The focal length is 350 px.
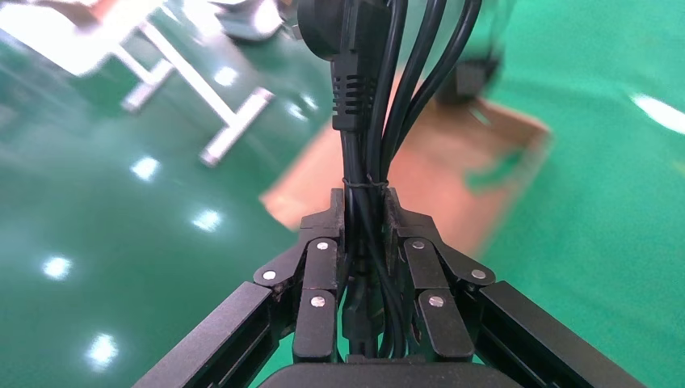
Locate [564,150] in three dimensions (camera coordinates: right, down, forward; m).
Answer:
(0.286, -0.062, 0.451)

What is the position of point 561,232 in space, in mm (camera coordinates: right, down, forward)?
(259, 41, 415)

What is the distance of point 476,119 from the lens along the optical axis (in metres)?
0.513

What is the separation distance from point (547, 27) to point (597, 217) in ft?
1.023

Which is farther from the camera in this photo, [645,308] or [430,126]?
[430,126]

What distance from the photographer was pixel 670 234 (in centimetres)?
37.8

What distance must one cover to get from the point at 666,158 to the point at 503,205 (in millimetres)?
186

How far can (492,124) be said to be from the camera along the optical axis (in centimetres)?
49.5

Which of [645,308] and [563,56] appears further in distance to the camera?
[563,56]

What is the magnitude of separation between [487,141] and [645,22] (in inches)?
10.65

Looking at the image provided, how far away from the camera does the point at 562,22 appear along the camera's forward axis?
0.530 metres

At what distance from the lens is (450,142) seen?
20.08 inches

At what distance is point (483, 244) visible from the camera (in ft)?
1.439

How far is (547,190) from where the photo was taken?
439mm

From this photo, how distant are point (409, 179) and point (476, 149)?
0.332ft

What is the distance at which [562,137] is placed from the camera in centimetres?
46.0

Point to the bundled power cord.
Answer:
(380, 90)
